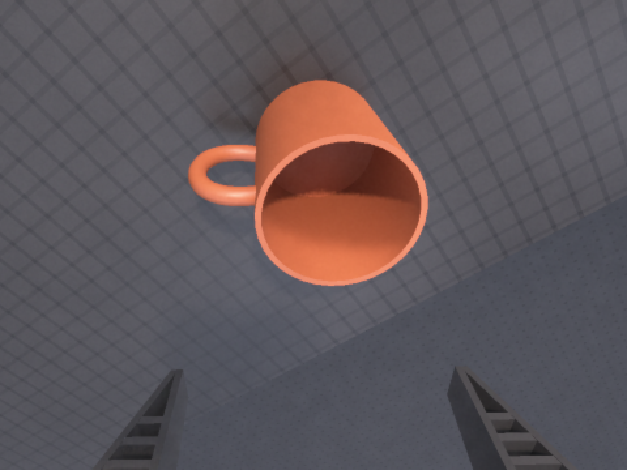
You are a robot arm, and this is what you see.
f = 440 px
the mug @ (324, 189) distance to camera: 31.2 cm
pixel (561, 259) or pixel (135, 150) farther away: pixel (561, 259)
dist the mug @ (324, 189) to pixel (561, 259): 140.9 cm
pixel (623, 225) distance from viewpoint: 144.1 cm
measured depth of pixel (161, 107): 27.3 cm
